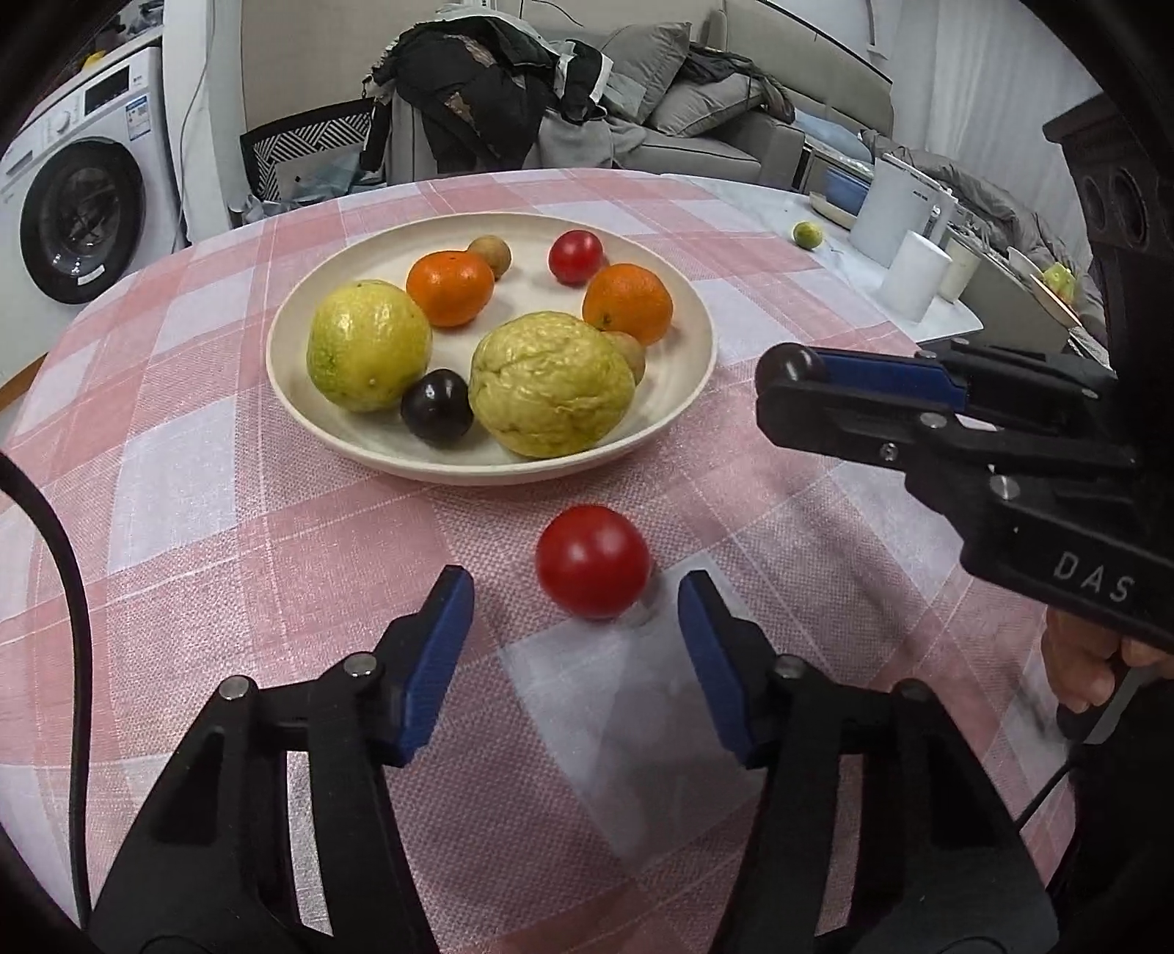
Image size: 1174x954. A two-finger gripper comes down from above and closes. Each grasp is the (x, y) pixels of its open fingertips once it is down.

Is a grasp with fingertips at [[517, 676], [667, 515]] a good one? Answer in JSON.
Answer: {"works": true}

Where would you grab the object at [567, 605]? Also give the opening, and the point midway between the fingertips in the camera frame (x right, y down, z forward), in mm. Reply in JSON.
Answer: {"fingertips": [[475, 580], [680, 547]], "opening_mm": 63, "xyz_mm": [2, 30, 130]}

